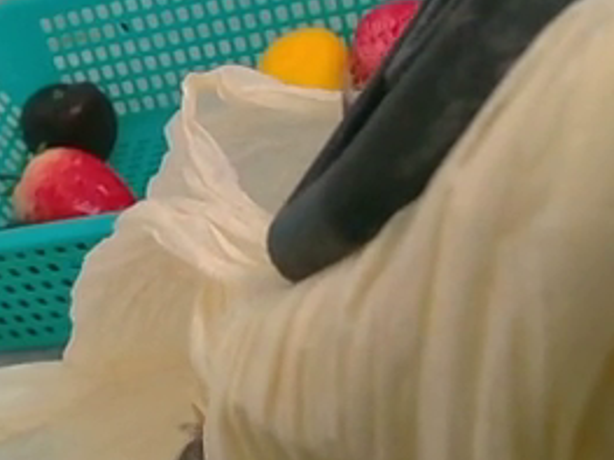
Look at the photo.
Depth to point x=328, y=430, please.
0.065 m
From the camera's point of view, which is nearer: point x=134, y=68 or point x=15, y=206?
point x=15, y=206
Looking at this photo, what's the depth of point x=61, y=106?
0.571 m
